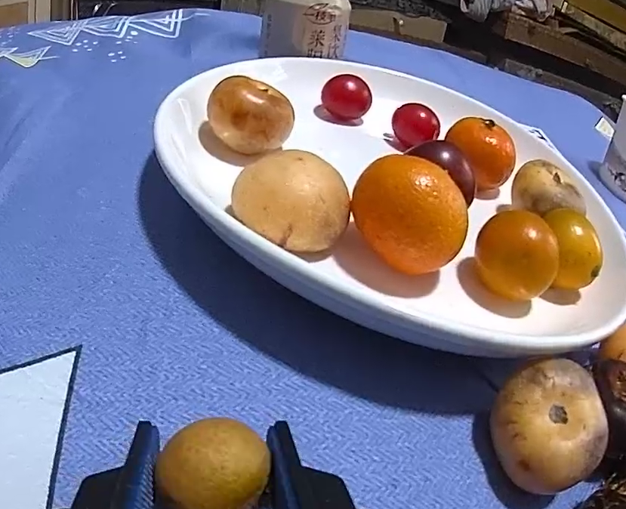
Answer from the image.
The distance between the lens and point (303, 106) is 0.292 meters.
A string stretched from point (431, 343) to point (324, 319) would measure 0.046 meters.
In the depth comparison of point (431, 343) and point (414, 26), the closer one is point (431, 343).
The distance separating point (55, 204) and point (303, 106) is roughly 0.167 meters.
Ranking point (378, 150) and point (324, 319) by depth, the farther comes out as point (378, 150).
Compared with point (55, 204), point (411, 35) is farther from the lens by 1.033 meters.
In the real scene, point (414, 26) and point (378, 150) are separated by 1.143 meters, point to point.
